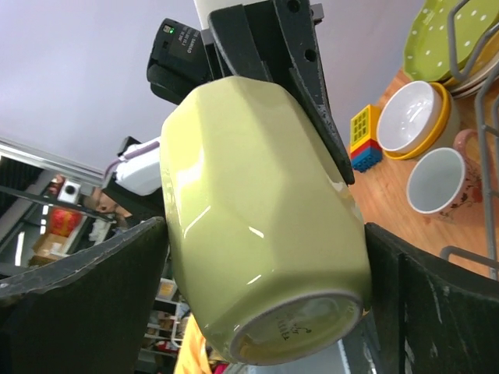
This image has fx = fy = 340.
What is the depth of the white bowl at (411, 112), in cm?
47.7
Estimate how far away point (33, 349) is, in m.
0.07
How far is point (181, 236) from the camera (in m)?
0.12
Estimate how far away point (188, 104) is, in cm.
15.5
